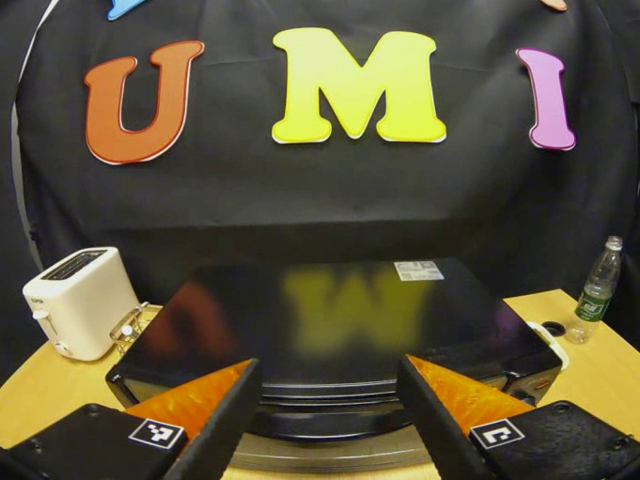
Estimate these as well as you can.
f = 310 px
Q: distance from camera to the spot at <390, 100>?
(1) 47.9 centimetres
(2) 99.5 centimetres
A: 1
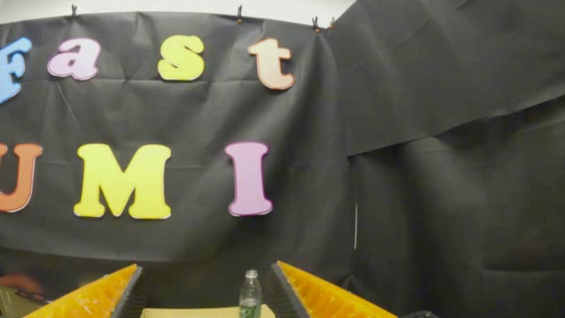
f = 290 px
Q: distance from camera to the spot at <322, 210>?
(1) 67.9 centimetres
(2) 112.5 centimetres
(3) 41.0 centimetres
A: 2
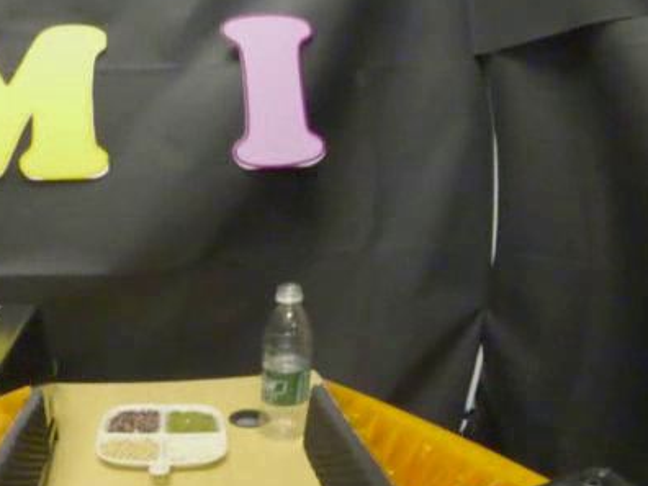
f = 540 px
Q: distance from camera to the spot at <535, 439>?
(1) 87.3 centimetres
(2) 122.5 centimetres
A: 1
